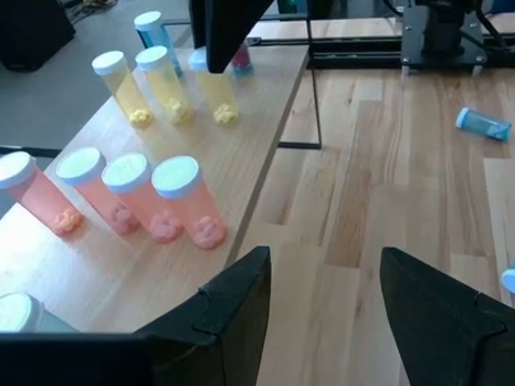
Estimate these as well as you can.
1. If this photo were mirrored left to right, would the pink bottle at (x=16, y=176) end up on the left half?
no
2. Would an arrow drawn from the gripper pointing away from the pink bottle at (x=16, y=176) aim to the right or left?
right
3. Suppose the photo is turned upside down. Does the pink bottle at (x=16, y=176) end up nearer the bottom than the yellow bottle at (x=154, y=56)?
no
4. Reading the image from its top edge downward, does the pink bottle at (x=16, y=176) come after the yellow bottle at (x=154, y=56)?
yes
